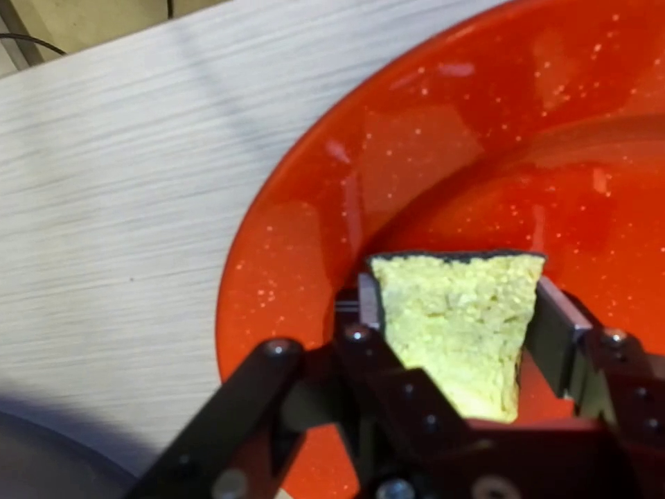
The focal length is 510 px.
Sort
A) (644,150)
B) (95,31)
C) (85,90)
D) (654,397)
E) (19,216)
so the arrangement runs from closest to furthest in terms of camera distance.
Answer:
(654,397), (644,150), (85,90), (19,216), (95,31)

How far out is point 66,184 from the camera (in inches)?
7.12

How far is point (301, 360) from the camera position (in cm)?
11.6

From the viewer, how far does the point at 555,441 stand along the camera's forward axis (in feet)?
0.304

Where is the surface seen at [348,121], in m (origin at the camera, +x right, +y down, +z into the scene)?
(0.004, -0.033, 0.132)

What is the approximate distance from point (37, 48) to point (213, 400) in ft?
4.737

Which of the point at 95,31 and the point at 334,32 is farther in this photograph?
the point at 95,31

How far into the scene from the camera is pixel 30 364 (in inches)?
9.49

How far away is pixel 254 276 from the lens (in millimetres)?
164

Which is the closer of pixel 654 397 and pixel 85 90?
pixel 654 397

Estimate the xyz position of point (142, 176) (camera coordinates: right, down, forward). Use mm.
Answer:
(-63, -24, 173)

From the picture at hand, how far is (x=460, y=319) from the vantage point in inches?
5.86

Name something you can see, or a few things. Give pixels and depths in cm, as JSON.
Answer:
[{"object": "sponge", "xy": [456, 326], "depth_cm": 15.0}]

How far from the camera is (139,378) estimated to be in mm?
232

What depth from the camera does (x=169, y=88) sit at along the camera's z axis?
155mm

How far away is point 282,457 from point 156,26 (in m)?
0.120

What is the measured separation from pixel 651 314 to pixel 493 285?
0.200ft

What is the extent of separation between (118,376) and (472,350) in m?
0.164
